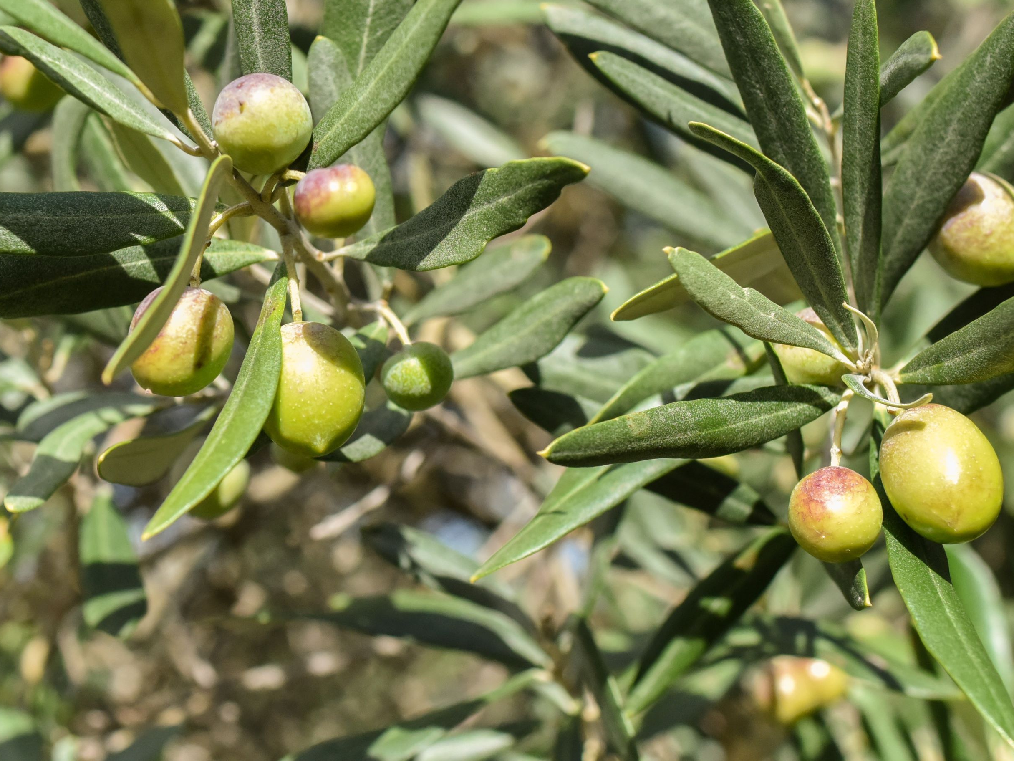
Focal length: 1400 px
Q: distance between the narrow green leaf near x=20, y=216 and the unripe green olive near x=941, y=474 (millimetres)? My estimate is 135 mm.
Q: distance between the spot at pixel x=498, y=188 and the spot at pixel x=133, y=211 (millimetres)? My estimate is 54 mm.
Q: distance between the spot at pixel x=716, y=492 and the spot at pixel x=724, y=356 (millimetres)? My estimate is 31 mm.
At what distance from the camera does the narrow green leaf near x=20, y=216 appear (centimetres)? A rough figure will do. 20 cm from the camera.
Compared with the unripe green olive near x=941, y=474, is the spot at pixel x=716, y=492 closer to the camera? nope
